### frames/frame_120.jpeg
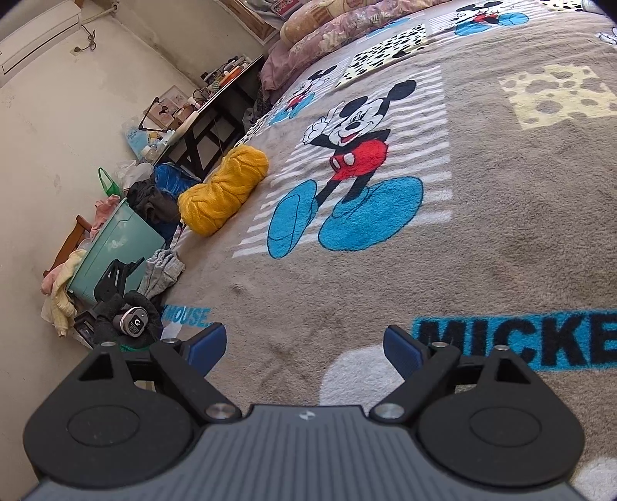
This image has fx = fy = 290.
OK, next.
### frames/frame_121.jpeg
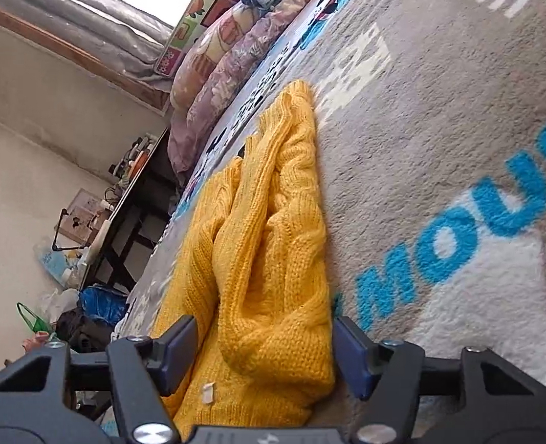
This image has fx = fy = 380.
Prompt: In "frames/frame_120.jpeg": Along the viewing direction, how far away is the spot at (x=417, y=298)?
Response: About 19.0 centimetres

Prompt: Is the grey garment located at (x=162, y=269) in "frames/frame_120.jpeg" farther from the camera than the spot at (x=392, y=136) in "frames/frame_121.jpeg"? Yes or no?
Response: Yes

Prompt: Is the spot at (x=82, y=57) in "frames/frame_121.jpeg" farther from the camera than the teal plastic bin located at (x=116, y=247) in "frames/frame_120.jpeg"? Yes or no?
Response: Yes

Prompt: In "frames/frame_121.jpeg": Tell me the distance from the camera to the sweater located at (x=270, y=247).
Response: About 21.2 centimetres

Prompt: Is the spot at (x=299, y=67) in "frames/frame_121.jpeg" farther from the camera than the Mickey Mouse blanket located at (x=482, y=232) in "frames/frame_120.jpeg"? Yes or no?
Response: Yes

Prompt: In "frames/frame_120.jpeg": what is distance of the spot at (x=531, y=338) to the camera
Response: About 11.9 centimetres

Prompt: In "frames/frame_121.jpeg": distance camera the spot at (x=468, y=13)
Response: About 19.0 centimetres

